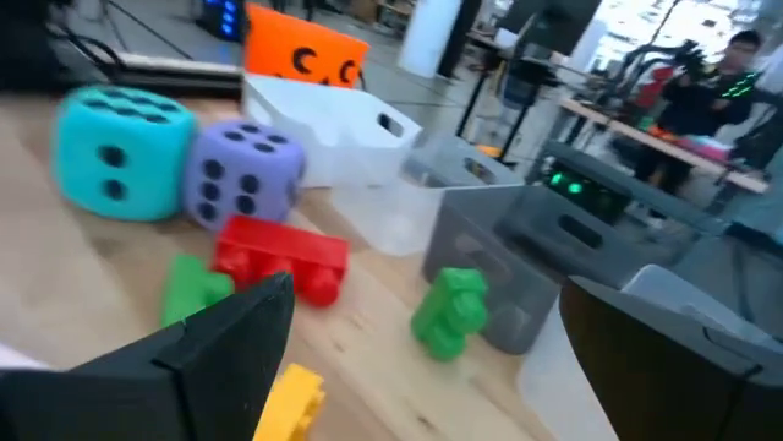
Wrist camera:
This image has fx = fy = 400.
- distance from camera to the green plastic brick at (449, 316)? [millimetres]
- approx. 277 millimetres
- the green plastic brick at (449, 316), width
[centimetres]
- approx. 4.6 centimetres
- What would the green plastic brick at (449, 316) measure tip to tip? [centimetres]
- approx. 6.9 centimetres
